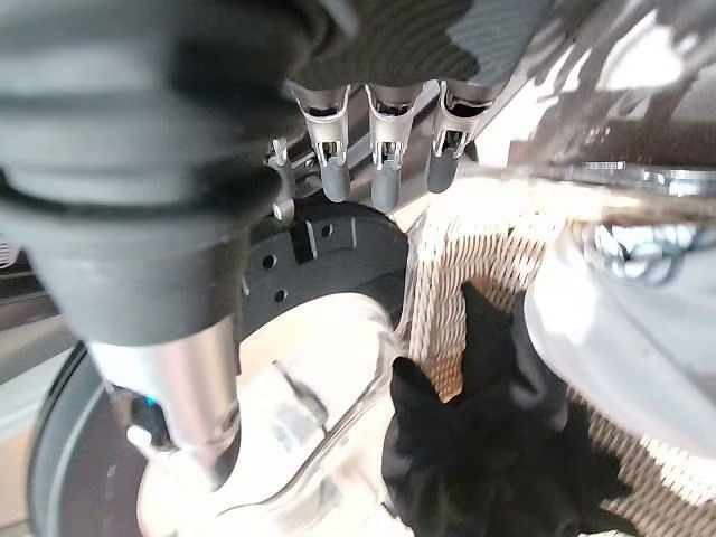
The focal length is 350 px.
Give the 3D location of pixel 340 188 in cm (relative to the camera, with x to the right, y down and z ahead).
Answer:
(0.0, -5.2, 18.7)

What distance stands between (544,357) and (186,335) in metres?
0.29

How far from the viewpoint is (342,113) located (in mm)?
140

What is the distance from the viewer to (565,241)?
275 mm

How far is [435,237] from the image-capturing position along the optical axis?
1.052ft

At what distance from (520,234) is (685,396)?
0.16 metres

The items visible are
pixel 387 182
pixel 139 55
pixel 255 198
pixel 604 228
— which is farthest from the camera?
pixel 604 228

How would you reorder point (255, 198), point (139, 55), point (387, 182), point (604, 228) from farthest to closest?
point (604, 228) → point (387, 182) → point (255, 198) → point (139, 55)

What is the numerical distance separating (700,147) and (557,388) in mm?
299

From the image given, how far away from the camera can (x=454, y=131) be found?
133 millimetres

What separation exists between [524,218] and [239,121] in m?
0.30

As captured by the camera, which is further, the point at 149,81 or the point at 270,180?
the point at 270,180

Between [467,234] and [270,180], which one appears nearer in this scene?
[270,180]

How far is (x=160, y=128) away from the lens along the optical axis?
0.05m

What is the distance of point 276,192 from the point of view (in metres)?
0.07

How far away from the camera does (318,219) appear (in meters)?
0.28

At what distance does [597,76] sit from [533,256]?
239 millimetres

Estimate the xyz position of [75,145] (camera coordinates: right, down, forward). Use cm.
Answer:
(-3.6, -1.9, 4.8)

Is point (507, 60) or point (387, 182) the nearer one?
point (507, 60)

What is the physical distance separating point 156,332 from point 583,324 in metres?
0.28

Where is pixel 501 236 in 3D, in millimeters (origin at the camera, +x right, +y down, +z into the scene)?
(143, -44, 315)

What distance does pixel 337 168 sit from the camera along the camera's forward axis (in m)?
0.18

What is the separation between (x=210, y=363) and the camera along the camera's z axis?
0.08 metres
